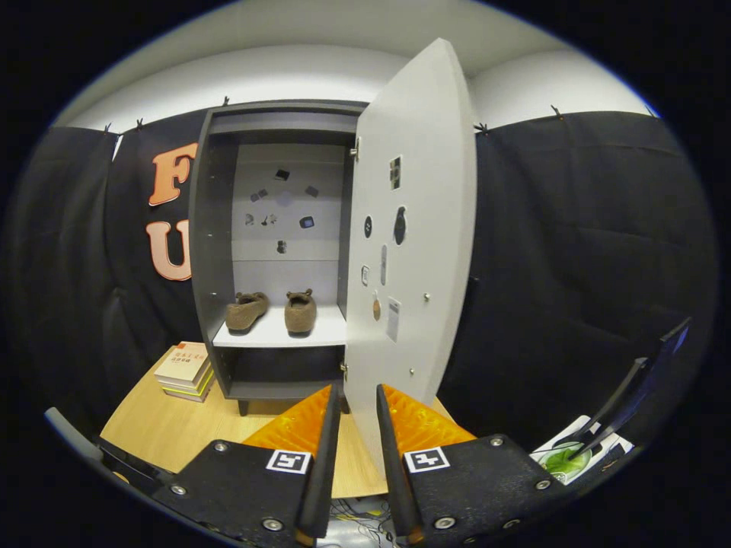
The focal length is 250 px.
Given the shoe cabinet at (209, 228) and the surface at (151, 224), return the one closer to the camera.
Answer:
the shoe cabinet at (209, 228)
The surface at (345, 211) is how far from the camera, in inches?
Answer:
27.3 in
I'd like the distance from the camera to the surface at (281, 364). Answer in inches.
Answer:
27.5 in
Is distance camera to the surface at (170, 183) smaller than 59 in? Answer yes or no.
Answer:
yes
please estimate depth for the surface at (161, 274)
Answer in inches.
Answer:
29.7 in
